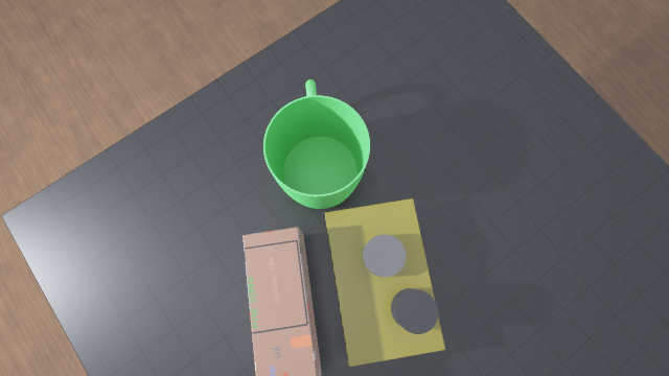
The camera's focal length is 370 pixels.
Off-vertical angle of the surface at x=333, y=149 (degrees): 90°
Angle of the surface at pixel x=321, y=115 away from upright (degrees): 2°
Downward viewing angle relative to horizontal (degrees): 77°
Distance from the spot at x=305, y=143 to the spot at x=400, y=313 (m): 0.213 m
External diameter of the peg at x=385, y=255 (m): 0.040 m
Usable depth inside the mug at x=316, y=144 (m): 0.090 m
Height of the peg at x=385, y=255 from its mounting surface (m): 0.015 m
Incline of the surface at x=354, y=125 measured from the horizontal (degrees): 89°
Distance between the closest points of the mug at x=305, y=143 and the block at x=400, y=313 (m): 0.007 m
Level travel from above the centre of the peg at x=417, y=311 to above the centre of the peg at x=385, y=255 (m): 0.056 m
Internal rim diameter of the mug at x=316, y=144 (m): 0.093 m
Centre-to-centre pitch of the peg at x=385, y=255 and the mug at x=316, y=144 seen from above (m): 0.116 m
